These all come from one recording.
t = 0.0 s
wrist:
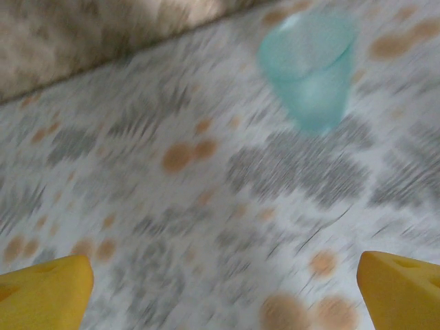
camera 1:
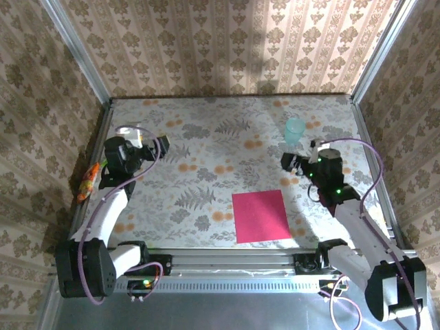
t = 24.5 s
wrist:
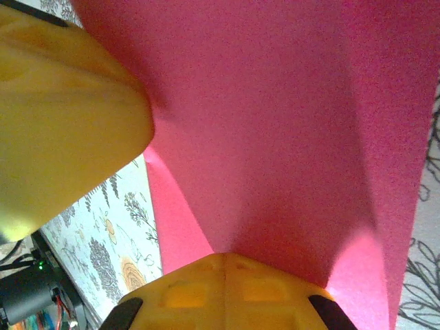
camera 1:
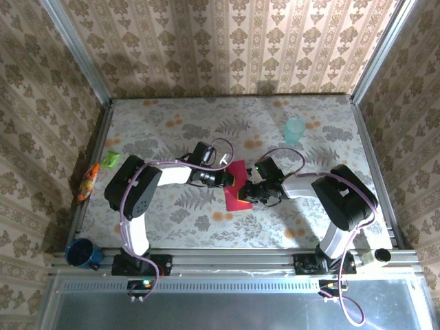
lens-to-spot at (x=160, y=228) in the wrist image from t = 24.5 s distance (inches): 4.8
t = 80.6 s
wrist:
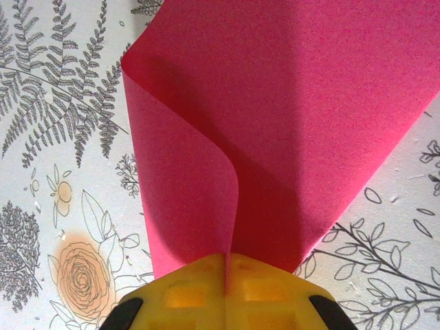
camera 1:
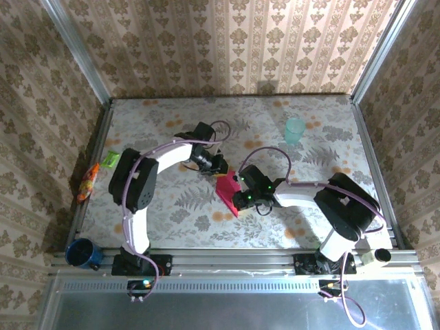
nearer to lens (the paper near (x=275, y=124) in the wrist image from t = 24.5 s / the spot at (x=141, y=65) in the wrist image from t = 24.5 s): paper near (x=275, y=124) in the wrist image from t = 24.5 s
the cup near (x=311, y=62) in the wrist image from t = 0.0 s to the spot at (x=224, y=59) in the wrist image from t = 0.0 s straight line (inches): 7.9
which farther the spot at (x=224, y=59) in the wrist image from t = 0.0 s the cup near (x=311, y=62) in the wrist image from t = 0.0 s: spot at (x=224, y=59) in the wrist image from t = 0.0 s
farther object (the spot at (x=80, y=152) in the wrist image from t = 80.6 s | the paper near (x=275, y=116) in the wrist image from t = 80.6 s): spot at (x=80, y=152) in the wrist image from t = 80.6 s
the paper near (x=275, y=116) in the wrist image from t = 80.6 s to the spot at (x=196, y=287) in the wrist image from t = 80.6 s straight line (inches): 2.1
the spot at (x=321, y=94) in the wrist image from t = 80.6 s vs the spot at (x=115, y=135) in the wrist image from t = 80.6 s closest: spot at (x=321, y=94) in the wrist image from t = 80.6 s
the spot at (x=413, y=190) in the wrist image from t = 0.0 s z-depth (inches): 8.8
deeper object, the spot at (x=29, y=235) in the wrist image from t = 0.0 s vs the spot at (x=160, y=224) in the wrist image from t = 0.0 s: spot at (x=29, y=235) in the wrist image from t = 0.0 s
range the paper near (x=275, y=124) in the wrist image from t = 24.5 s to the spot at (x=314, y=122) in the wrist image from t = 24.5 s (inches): 0.4
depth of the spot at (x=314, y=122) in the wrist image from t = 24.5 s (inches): 2.3
